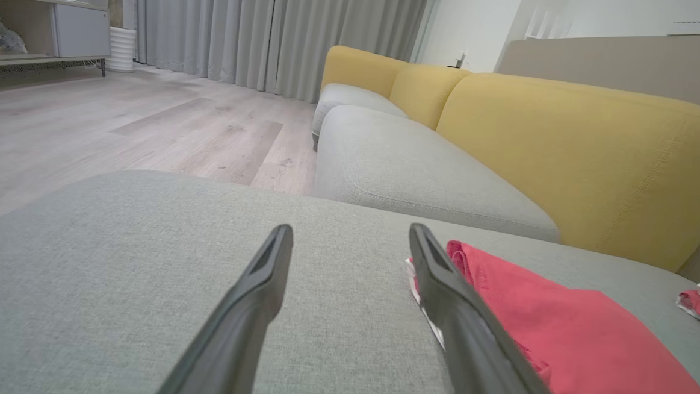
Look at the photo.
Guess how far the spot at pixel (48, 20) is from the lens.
1.73 meters.
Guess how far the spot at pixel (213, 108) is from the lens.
2.22 meters.
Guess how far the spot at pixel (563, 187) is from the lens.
0.76 meters.
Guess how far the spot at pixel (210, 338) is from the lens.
0.06 meters.
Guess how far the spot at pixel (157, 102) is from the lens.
2.02 meters.
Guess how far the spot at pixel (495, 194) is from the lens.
0.70 meters.
